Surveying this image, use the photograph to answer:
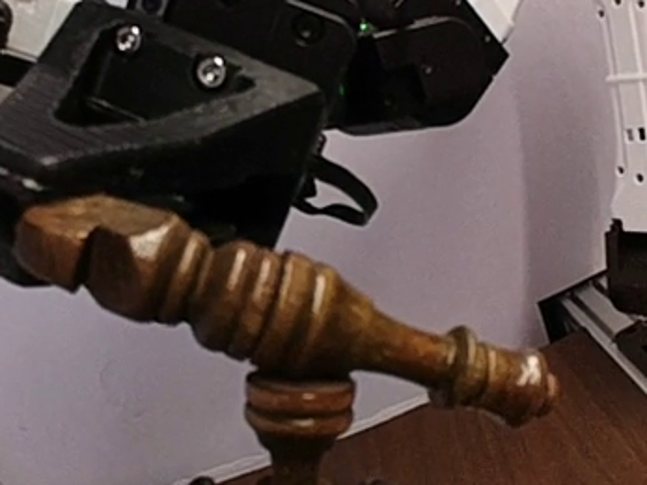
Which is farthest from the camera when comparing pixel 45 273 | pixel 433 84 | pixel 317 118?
pixel 433 84

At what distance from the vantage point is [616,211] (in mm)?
408

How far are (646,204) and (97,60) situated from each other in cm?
37.0

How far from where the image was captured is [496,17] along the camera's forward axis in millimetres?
272

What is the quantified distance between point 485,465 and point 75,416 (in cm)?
46.1

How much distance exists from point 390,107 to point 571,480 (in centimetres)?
33.8

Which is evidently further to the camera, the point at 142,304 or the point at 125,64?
the point at 125,64

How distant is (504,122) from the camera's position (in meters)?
0.594

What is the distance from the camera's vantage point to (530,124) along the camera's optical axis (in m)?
0.596

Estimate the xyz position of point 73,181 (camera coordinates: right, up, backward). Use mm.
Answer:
(-36, 8, -84)

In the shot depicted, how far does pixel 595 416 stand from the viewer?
47.4 centimetres

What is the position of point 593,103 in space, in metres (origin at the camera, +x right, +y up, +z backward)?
(0.279, 0.137, -0.593)

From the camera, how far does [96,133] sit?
0.092 m

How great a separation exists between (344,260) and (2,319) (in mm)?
385

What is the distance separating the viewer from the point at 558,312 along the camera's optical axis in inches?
25.82

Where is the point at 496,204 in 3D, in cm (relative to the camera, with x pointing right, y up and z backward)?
(17.5, 3.7, -61.9)

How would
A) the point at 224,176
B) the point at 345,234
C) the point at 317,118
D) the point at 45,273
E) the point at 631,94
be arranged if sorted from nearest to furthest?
1. the point at 45,273
2. the point at 224,176
3. the point at 317,118
4. the point at 631,94
5. the point at 345,234

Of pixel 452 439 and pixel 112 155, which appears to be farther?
pixel 452 439

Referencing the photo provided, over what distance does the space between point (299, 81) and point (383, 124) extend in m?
0.120

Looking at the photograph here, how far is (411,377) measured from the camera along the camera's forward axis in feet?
0.297

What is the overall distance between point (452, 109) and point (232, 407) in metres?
0.512

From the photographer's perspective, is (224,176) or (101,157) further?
(224,176)

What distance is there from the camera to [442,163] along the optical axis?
603 mm
